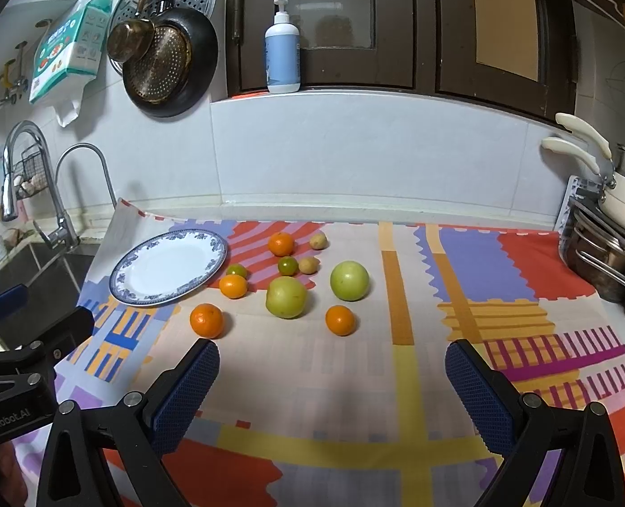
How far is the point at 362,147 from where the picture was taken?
44.7 centimetres

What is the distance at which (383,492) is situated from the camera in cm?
14.9

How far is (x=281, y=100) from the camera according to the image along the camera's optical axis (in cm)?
42.0

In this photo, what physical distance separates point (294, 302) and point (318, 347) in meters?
0.06

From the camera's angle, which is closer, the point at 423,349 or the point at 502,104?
the point at 423,349

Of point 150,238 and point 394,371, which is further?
point 150,238

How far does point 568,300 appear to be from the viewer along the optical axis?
30.1 cm

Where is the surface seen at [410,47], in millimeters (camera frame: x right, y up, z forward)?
(173, 386, 383)

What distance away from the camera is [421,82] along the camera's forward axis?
1.372 ft

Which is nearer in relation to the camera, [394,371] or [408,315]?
[394,371]

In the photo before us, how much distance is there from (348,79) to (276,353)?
47.3 centimetres

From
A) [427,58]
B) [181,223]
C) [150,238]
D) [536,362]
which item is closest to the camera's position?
[536,362]

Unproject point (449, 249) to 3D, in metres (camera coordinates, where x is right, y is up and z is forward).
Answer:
(0.237, 0.007, 0.440)

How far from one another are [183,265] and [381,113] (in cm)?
41.7

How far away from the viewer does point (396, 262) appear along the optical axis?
0.42 m

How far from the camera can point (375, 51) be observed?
1.319 ft

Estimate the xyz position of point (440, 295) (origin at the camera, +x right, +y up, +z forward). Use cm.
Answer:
(17.4, -5.7, 34.5)

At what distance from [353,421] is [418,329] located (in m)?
0.14

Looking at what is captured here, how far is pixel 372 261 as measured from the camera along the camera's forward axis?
42.1 centimetres

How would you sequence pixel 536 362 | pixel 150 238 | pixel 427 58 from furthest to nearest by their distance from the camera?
pixel 150 238 > pixel 427 58 > pixel 536 362

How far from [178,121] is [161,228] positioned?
0.752 ft

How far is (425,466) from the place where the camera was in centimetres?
16.3

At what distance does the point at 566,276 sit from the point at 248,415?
1.820 ft
